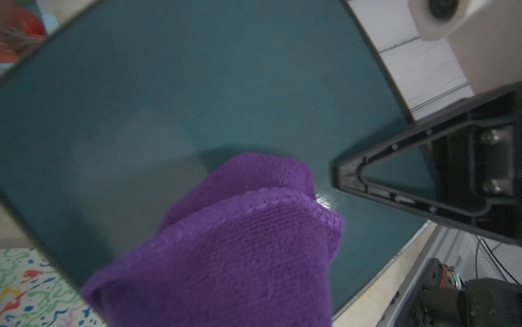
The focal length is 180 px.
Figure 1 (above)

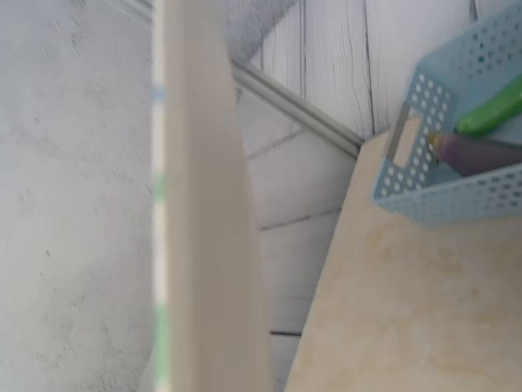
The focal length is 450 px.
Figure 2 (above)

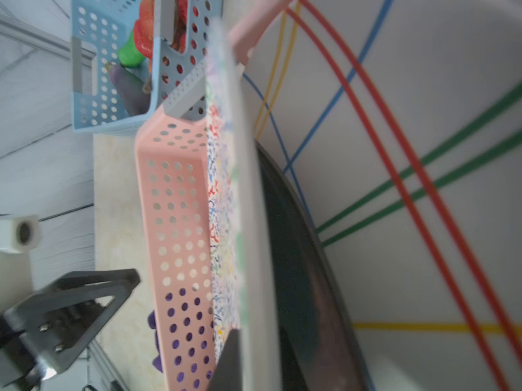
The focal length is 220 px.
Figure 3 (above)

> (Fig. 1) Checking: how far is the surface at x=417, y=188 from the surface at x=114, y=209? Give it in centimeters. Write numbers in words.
fifteen centimetres
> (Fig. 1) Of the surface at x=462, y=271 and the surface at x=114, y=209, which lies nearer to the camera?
the surface at x=114, y=209
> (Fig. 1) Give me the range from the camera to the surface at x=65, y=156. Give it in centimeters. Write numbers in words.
eight centimetres
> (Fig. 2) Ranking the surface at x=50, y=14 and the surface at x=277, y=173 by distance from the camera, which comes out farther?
the surface at x=277, y=173
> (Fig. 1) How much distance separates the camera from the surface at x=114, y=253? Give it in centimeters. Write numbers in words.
eight centimetres
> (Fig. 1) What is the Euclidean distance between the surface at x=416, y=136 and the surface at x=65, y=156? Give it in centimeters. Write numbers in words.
seventeen centimetres
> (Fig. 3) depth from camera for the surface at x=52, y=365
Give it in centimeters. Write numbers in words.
seventeen centimetres
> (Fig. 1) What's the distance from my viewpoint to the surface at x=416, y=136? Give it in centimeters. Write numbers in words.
nine centimetres
